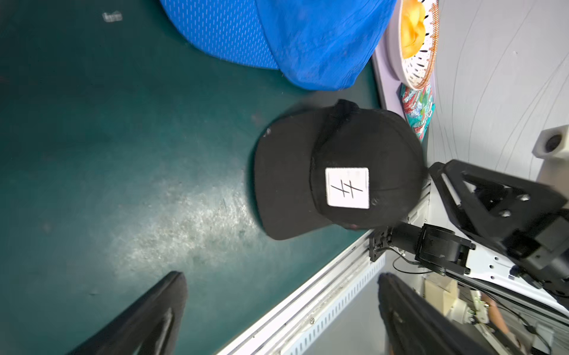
> How much more must the gripper move forward for its fingers to be level with the brim at (x=283, y=184)?
A: 67 cm B: 8 cm C: 16 cm D: 33 cm
C
> pointing line of jaws within 3.1 cm of the brim at (x=283, y=184)
A: Yes B: No
B
